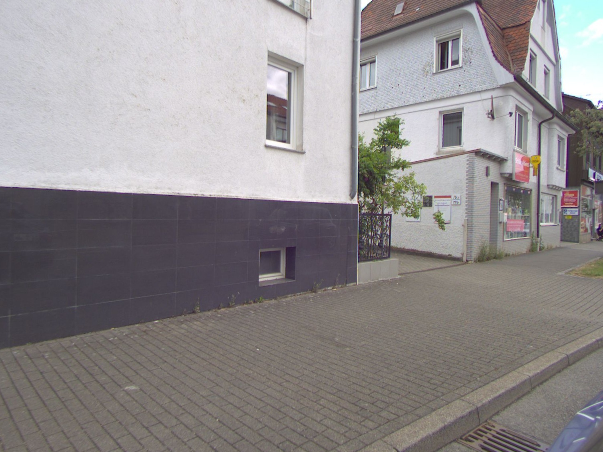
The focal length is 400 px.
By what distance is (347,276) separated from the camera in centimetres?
776

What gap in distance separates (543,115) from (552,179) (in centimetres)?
317

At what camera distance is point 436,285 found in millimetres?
8417

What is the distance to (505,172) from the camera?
15.0m

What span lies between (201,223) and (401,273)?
19.4 ft

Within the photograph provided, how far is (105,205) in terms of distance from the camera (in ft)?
13.9

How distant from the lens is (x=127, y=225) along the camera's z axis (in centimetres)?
444

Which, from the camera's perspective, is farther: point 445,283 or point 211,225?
point 445,283

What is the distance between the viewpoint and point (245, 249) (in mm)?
5778

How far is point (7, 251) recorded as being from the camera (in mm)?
3576

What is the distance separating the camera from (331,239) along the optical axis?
24.1ft

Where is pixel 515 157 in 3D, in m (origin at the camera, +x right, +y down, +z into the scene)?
(7.76, -2.44, 15.08)

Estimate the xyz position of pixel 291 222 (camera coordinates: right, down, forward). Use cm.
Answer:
(-17, -5, 651)

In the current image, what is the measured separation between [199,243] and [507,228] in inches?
535

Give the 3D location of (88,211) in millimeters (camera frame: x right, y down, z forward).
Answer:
(-2298, -152, 4115)

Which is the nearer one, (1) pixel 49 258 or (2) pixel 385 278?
(1) pixel 49 258

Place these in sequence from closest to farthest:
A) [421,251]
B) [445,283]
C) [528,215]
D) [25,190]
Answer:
[25,190], [445,283], [421,251], [528,215]

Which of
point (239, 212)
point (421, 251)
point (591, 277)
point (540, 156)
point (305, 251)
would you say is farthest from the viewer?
point (540, 156)

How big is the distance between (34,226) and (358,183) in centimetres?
569

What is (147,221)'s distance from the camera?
4.63 metres

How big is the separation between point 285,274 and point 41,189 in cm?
403

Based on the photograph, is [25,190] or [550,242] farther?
[550,242]

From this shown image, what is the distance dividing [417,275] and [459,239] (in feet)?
14.9
